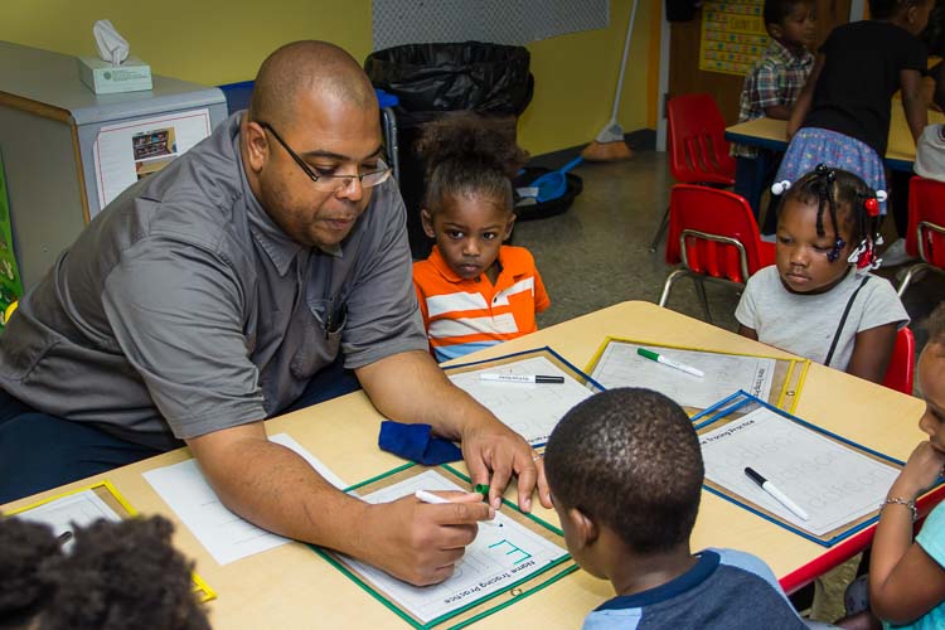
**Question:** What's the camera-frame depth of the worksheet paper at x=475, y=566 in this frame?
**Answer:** approximately 179.7cm

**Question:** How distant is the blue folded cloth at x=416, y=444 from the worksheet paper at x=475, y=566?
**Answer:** approximately 25.0cm

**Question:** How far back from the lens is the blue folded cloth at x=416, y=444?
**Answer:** approximately 199.5cm

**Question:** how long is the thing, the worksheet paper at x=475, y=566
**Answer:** approximately 26.2cm

